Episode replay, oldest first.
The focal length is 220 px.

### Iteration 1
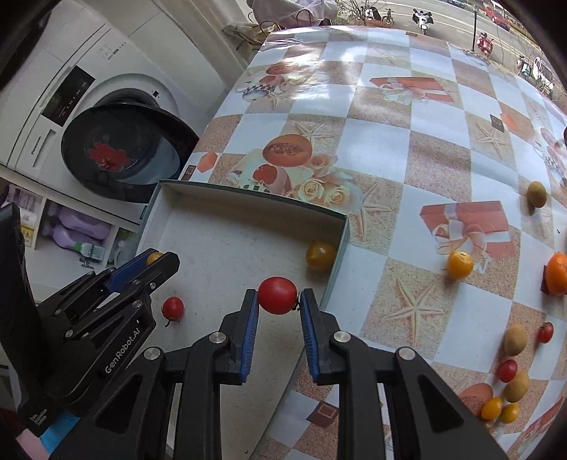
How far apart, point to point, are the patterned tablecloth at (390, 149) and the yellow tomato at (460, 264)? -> 11.6 cm
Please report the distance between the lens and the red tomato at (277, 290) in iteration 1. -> 11.1 cm
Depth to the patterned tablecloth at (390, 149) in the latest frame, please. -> 16.5 cm

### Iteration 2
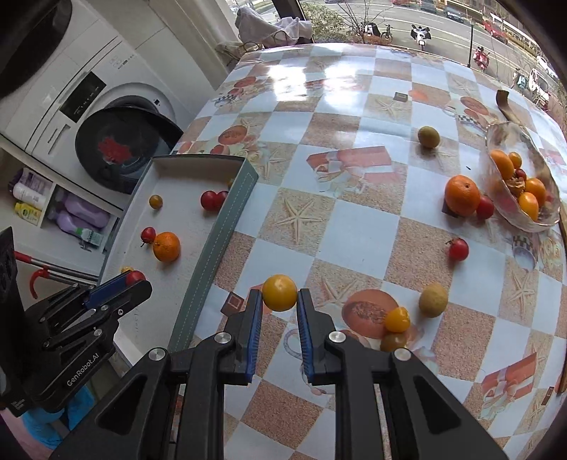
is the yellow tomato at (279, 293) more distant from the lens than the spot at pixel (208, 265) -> nope

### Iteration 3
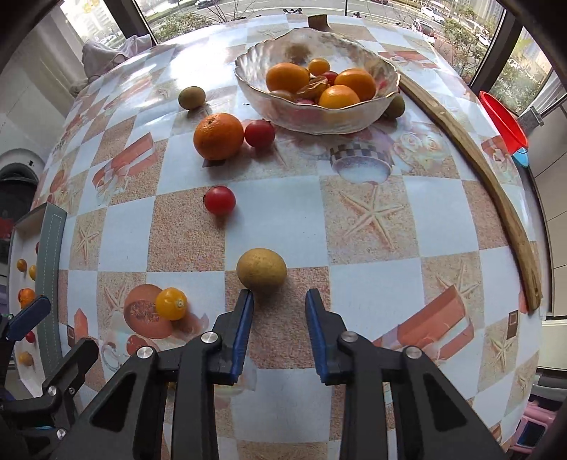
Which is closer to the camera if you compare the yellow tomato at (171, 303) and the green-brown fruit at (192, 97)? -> the yellow tomato
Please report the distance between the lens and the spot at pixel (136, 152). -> 17.6 cm

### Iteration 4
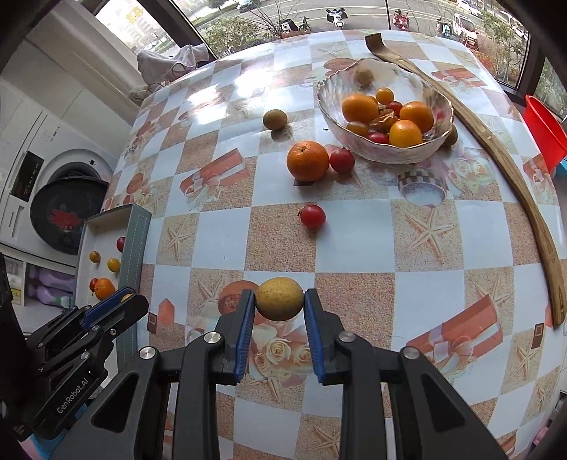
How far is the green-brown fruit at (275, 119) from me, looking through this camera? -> 21.4 cm
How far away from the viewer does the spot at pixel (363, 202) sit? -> 17.7 cm
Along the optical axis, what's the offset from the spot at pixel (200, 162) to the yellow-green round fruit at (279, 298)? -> -15.2 cm
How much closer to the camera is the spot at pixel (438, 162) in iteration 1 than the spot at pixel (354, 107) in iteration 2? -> 9.4 cm
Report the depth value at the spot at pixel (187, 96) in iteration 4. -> 34.6 cm
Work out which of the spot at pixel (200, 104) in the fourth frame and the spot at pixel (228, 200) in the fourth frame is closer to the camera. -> the spot at pixel (228, 200) in the fourth frame
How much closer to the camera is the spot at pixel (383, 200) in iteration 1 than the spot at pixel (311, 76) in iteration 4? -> 8.2 cm
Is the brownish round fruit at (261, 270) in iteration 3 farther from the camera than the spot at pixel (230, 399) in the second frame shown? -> nope
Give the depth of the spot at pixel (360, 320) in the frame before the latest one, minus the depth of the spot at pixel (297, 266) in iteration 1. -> -5.0 cm
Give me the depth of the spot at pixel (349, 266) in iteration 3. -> 13.0 cm
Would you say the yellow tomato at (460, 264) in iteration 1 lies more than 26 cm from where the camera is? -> nope
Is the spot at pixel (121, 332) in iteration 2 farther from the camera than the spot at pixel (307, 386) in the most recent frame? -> yep
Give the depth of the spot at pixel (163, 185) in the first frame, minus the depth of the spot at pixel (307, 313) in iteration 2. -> 12.4 cm
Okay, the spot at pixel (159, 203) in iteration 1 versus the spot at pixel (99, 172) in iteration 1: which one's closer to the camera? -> the spot at pixel (159, 203) in iteration 1
